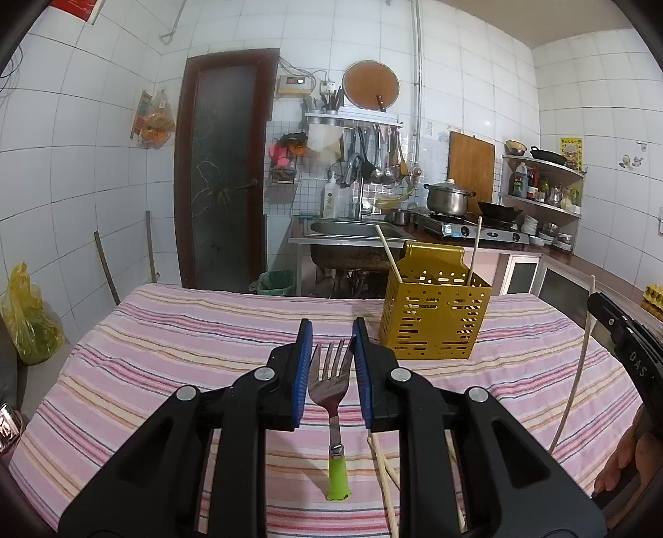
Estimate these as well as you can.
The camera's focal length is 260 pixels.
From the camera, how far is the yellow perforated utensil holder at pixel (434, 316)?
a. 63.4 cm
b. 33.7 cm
b
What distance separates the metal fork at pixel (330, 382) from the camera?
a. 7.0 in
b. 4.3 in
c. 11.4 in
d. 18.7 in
b
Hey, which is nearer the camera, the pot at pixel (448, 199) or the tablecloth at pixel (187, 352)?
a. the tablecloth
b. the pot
a
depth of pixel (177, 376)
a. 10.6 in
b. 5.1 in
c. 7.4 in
a
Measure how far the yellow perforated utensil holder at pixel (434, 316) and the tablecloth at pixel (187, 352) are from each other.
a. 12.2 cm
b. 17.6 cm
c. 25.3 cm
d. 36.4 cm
d
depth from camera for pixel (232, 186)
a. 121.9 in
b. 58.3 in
b
